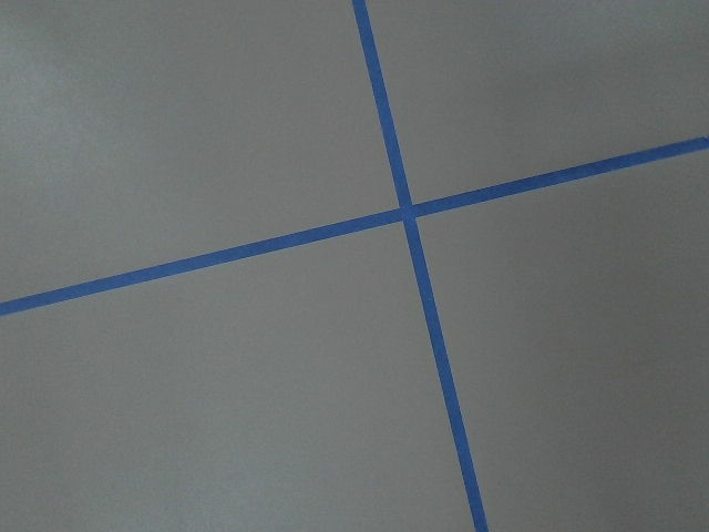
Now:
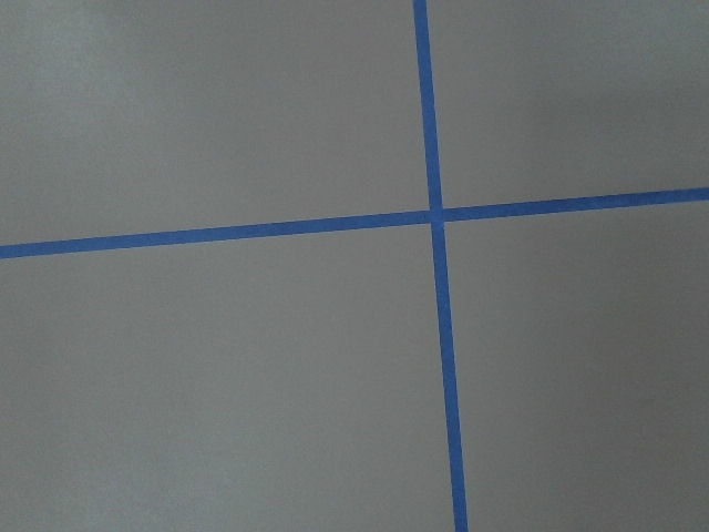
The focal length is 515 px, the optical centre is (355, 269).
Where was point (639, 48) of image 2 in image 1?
[581, 18]
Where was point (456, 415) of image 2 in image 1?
[457, 404]
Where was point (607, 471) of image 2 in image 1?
[613, 438]
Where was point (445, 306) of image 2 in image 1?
[430, 299]
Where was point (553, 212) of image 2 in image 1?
[521, 191]
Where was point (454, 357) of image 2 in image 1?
[446, 348]
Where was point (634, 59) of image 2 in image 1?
[577, 30]
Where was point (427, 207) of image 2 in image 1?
[396, 206]
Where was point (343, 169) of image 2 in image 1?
[310, 180]
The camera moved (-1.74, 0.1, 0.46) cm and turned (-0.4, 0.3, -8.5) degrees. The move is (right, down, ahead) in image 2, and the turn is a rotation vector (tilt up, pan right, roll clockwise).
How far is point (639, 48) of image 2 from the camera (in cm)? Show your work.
Same point in image 1: (581, 18)
Lens distortion: small
Without the rotation = (581, 18) rotated by (0.4, -0.3, 8.5) degrees = (613, 50)
Disparity in x = 613 - 639 = -26 px
Pixels from centre = 613 - 355 = 258 px
Depth = (focal length × move right - pixels from centre × move ahead) / disparity = (515 × (-1.74) - 258 × 0.46) / (-26) = (-896.1 - 118.68) / (-26) = -1014.78 / (-26) = 39.0 cm
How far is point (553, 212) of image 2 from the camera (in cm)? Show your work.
Same point in image 1: (521, 191)
Lens distortion: small
Without the rotation = (521, 191) rotated by (0.4, -0.3, 8.5) degrees = (528, 213)
Disparity in x = 528 - 553 = -25 px
Pixels from centre = 528 - 355 = 173 px
Depth = (focal length × move right - pixels from centre × move ahead) / disparity = (515 × (-1.74) - 173 × 0.46) / (-25) = (-896.1 - 79.58) / (-25) = -975.68 / (-25) = 39.0 cm
